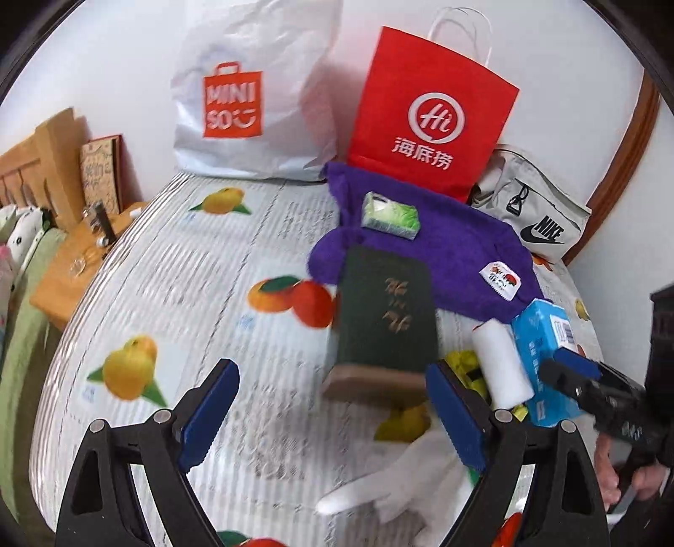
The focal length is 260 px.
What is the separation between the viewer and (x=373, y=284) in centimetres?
19.7

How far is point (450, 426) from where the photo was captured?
0.267 feet

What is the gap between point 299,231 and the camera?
30.6 centimetres

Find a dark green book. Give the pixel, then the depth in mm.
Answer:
(387, 324), 178 mm

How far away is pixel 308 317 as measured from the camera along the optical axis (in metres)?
0.238

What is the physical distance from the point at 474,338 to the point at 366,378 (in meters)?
0.119

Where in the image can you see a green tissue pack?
(390, 216)

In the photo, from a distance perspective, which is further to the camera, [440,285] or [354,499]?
[440,285]

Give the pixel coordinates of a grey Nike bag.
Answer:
(535, 211)

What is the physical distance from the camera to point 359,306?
0.601ft

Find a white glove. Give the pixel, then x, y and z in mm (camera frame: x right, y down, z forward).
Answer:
(400, 480), at (52, 144, 156)

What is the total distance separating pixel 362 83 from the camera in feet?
1.110

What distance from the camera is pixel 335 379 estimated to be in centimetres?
15.6

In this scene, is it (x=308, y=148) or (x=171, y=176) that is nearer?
(x=308, y=148)

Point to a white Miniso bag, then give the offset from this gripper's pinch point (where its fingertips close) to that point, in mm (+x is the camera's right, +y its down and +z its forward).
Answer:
[252, 97], offset (-92, -259, 94)

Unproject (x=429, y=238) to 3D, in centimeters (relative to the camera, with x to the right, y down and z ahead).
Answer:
(13.9, -7.9, 35.2)

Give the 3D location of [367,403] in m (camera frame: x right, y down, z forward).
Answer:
(0.027, 0.089, 0.193)

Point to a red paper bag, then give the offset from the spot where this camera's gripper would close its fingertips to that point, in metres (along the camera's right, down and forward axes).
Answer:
[429, 114], offset (0.141, -0.294, 0.161)

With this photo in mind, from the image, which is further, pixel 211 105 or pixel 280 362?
pixel 211 105

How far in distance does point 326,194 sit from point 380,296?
23.4 centimetres

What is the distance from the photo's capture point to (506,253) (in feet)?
1.223

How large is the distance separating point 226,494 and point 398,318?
7.29 inches

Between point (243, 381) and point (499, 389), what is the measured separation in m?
0.211
